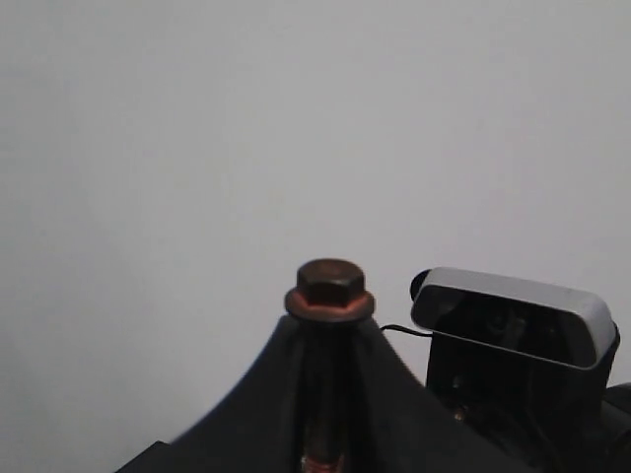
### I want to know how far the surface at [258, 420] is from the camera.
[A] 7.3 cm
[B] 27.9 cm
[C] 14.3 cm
[A] 7.3 cm

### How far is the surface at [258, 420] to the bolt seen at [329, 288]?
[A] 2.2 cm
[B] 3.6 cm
[B] 3.6 cm

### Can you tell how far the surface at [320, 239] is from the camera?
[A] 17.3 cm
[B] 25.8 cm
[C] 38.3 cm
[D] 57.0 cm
[D] 57.0 cm

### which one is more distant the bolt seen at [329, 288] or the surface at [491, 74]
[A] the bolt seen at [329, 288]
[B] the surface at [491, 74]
[B] the surface at [491, 74]

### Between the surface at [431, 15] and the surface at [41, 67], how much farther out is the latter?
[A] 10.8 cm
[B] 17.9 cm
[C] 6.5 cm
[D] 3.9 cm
[A] 10.8 cm

